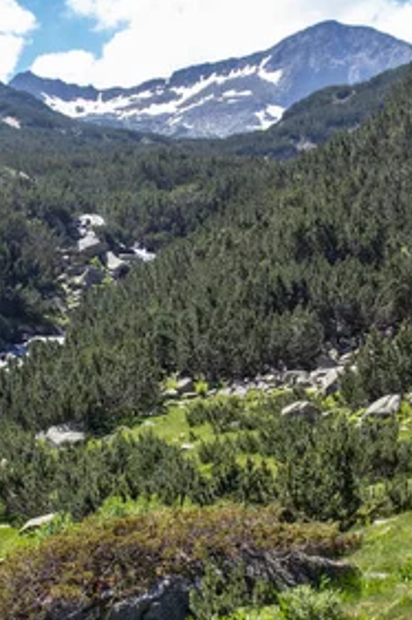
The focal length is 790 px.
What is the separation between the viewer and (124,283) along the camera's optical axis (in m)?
77.3

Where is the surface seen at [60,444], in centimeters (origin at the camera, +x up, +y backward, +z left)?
(-590, -3409, 640)

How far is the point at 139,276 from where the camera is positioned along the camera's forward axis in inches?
2757

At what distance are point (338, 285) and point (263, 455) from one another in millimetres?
24185

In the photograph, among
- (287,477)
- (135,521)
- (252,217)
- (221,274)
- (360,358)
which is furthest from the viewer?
(252,217)

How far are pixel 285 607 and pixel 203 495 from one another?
32.0 ft

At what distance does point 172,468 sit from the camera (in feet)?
69.8

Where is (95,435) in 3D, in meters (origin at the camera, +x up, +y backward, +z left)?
(-5.87, -36.34, 5.16)

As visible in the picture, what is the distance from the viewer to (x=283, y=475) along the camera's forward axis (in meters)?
17.3

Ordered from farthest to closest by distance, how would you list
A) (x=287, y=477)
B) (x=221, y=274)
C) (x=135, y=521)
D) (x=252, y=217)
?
(x=252, y=217) → (x=221, y=274) → (x=287, y=477) → (x=135, y=521)

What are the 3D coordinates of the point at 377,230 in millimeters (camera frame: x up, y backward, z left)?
(4857, -52221, -10945)

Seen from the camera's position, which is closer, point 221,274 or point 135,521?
point 135,521

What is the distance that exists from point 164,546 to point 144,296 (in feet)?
174

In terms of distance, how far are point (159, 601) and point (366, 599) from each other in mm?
2777

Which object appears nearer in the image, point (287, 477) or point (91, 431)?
point (287, 477)

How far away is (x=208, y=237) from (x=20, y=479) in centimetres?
5116

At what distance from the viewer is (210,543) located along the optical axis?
10.9 m

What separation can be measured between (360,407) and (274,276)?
2074 centimetres

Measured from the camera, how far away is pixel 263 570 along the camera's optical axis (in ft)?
35.3

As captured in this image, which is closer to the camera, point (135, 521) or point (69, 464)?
point (135, 521)

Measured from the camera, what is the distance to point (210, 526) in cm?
1136

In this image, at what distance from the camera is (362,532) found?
45.8ft

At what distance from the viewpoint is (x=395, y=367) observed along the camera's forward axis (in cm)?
3095
